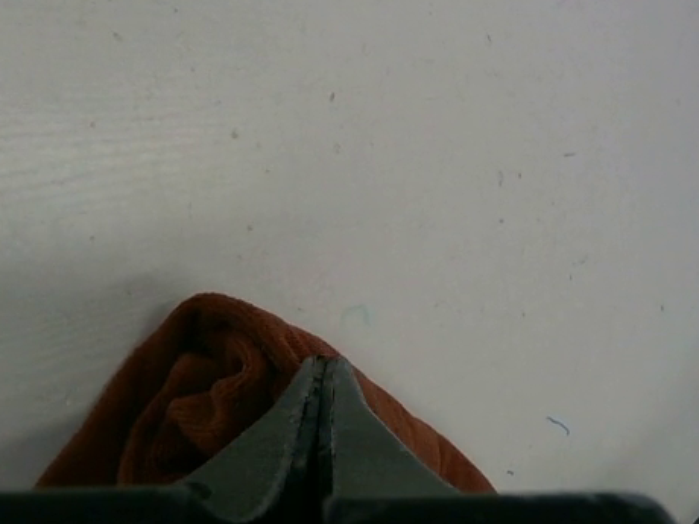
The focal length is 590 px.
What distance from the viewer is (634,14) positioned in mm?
365

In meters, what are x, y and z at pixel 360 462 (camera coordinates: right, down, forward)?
(0.002, 0.028, 0.083)

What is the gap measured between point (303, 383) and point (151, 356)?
0.069m

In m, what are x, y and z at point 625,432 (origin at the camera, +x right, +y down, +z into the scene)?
(0.167, 0.103, 0.352)

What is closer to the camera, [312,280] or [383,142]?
[312,280]

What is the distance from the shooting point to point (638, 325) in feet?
1.196

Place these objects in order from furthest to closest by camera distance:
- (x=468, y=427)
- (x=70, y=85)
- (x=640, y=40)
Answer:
(x=640, y=40) > (x=468, y=427) > (x=70, y=85)

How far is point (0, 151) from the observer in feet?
0.498

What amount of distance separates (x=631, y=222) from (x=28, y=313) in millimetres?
330

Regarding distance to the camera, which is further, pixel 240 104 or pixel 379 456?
pixel 240 104

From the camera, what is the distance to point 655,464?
0.376 m

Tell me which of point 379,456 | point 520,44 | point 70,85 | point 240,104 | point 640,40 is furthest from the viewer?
point 640,40

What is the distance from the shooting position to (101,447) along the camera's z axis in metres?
0.163

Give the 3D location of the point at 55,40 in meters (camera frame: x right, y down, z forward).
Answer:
(-0.079, -0.060, 0.160)

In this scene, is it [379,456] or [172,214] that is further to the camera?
[172,214]

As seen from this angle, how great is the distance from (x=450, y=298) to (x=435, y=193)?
0.046m

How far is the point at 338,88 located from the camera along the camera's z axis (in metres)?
0.220

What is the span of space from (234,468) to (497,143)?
23.1 cm

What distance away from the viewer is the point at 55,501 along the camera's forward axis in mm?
34

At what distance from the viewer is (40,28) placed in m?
0.158

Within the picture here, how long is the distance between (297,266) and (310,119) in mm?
53

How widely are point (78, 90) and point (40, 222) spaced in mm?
38

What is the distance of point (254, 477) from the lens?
77 millimetres
